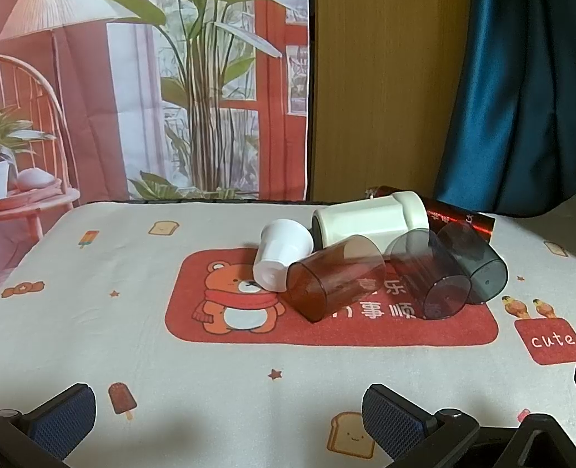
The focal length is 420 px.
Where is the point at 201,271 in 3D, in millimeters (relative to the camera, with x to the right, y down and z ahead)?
(-104, 45, 489)

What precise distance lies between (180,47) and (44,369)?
60.2 centimetres

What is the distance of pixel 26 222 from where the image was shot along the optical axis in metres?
0.76

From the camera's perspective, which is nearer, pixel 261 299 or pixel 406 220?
pixel 261 299

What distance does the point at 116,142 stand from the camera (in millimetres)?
758

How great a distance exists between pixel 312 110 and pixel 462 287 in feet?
1.67

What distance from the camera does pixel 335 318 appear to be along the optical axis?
0.43 m

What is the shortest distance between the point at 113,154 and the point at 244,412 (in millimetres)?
631

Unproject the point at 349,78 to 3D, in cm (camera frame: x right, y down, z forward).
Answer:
(11.9, -29.1, 73.1)

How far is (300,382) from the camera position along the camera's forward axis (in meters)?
0.34

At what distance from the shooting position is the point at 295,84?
2.563ft

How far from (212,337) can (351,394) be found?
0.15 meters

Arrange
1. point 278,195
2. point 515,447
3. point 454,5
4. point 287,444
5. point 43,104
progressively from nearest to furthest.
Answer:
point 515,447 → point 287,444 → point 454,5 → point 43,104 → point 278,195

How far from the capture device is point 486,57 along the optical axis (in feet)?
1.78

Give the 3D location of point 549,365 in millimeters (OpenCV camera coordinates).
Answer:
(291, 128, 370)

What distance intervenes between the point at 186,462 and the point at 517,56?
670mm

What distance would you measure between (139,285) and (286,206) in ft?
0.90

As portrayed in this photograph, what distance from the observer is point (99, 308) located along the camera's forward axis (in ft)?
1.35

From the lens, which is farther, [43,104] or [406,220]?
[43,104]

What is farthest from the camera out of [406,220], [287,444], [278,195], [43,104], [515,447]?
[278,195]

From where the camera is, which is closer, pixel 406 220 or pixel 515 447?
pixel 515 447

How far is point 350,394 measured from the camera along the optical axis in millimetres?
337

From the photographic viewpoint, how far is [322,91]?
30.55 inches
